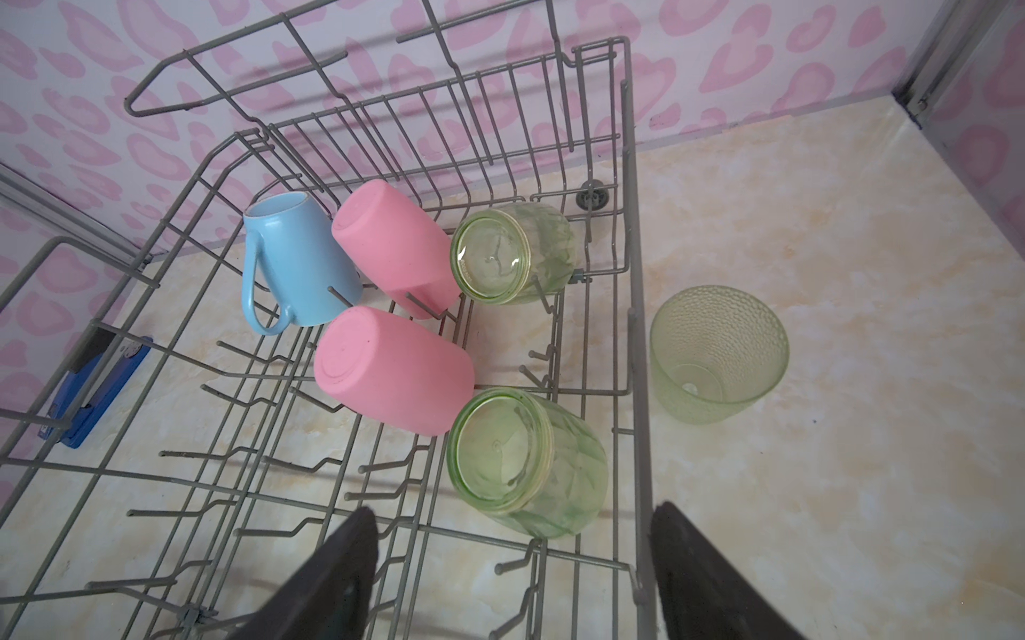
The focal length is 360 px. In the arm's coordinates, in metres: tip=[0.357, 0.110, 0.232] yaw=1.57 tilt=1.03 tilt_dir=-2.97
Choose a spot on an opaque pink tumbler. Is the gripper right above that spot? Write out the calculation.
Opaque pink tumbler: at (389, 367)
Going straight down, the gripper lands at: (586, 541)
Offset right in the image ≈ -0.103 m
Offset up in the image ≈ 0.092 m
Image right, in the arm's axes = (cos(yaw), sin(yaw)) = (cos(1.57), sin(1.57)) = (0.001, 1.000)
Image up, in the arm's axes = (-sin(yaw), cos(yaw)) = (-1.000, 0.001)
Move = offset right * image right + offset up * image up = -0.103 * (0.001, 1.000) + 0.092 * (-1.000, 0.001) = (-0.092, -0.103) m
Goal = tip + move = (0.357, 0.110) + (-0.092, -0.103) = (0.265, 0.007) m
Length of the move = sqrt((-0.092)^2 + (-0.103)^2) = 0.138 m
Lined up (within 0.02 m)? 0.138 >= 0.02, so no
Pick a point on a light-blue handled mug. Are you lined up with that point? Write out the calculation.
Light-blue handled mug: at (297, 254)
Going straight down, the gripper lands at: (586, 541)
Offset right in the image ≈ -0.222 m
Offset up in the image ≈ 0.214 m
Image right, in the arm's axes = (cos(yaw), sin(yaw)) = (cos(1.57), sin(1.57)) = (0.001, 1.000)
Image up, in the arm's axes = (-sin(yaw), cos(yaw)) = (-1.000, 0.001)
Move = offset right * image right + offset up * image up = -0.222 * (0.001, 1.000) + 0.214 * (-1.000, 0.001) = (-0.214, -0.222) m
Goal = tip + move = (0.357, 0.110) + (-0.214, -0.222) = (0.143, -0.112) m
Length of the move = sqrt((-0.214)^2 + (-0.222)^2) = 0.308 m
Lined up (within 0.02 m)? 0.308 >= 0.02, so no
